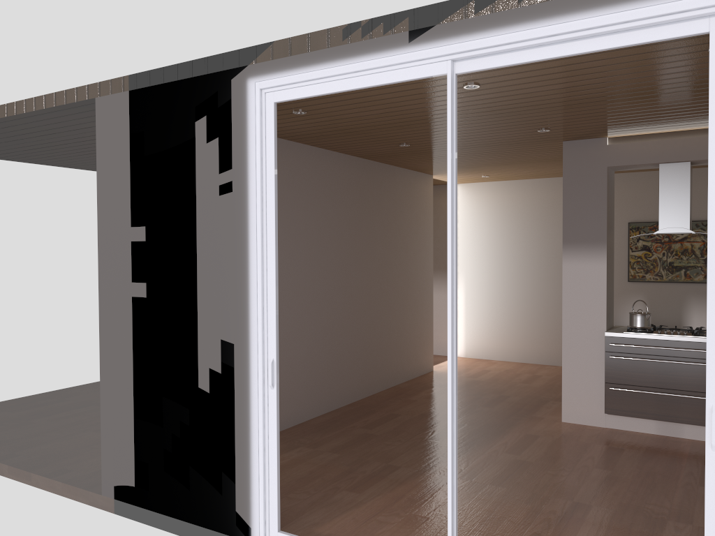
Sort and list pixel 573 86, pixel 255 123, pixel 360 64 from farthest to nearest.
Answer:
pixel 573 86 → pixel 255 123 → pixel 360 64

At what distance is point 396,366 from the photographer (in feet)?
25.1

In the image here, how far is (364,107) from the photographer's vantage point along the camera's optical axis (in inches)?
177

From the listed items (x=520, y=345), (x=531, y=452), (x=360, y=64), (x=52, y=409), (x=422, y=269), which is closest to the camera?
(x=360, y=64)

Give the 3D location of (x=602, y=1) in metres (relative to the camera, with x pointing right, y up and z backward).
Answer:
(0.98, 1.06, -2.48)

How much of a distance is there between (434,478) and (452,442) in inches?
69.6

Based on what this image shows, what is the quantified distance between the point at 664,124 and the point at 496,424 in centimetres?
305

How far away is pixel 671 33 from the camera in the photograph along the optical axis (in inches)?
94.5

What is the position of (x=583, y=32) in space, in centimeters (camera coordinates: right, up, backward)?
(93, 97, -254)

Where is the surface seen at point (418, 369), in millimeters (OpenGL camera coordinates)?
(808, -1343, -8187)

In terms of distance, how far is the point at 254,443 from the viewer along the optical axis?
11.5 ft

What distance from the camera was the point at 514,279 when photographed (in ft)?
30.1

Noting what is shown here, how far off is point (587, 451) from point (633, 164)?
8.43ft

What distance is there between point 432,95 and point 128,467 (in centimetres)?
319

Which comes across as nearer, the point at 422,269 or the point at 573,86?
the point at 573,86

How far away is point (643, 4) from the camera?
240cm

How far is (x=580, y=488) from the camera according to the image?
4.32m

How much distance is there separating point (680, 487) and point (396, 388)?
3.63 m

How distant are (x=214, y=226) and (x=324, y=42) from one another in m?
1.21

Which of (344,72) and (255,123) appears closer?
(344,72)

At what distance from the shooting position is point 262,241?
11.3ft

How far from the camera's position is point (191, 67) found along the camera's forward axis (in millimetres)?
3682
